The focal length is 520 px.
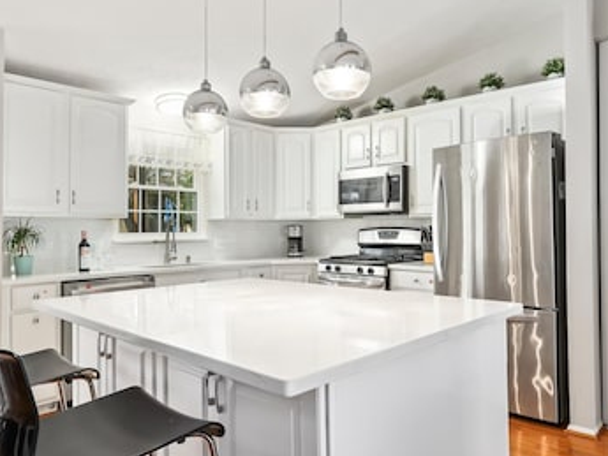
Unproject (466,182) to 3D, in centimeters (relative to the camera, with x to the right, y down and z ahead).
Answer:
(114, -32, 357)

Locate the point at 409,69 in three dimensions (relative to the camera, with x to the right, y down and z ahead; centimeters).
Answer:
(99, -148, 474)

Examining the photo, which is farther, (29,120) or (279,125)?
(279,125)

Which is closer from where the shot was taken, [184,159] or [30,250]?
[30,250]

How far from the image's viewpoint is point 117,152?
4.12 m

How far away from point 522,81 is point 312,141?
2089mm

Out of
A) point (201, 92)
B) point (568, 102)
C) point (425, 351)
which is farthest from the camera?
point (568, 102)

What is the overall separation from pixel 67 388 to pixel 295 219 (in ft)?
8.18

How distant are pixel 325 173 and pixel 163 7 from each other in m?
2.34

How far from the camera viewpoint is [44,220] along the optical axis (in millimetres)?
4039

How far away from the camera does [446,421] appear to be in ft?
5.31

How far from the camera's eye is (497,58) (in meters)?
4.34

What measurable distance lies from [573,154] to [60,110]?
346 centimetres

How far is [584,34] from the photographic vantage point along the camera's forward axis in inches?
117

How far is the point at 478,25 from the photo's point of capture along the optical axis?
160 inches

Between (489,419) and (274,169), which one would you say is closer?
(489,419)

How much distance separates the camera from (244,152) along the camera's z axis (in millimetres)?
5065

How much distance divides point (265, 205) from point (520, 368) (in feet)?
9.48

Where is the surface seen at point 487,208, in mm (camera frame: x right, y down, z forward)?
(1244, -133, 3437)

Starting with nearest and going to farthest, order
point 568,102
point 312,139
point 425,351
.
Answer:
point 425,351
point 568,102
point 312,139

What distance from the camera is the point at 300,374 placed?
3.75 feet

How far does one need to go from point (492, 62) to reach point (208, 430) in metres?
4.06

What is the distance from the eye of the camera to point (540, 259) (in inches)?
125
